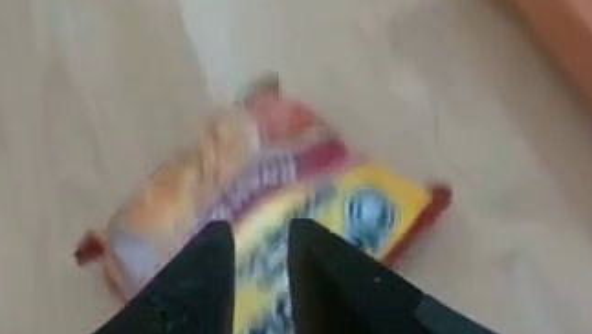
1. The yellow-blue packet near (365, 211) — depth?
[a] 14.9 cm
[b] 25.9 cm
[b]
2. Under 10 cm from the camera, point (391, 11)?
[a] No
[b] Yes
[a]
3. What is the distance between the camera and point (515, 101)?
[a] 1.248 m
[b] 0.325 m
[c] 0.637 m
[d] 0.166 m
[b]
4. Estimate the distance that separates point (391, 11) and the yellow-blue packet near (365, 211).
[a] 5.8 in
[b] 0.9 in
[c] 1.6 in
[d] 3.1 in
[a]
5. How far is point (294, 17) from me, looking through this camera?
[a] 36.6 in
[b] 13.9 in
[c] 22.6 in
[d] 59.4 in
[b]
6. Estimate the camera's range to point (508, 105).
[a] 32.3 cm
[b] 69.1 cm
[a]
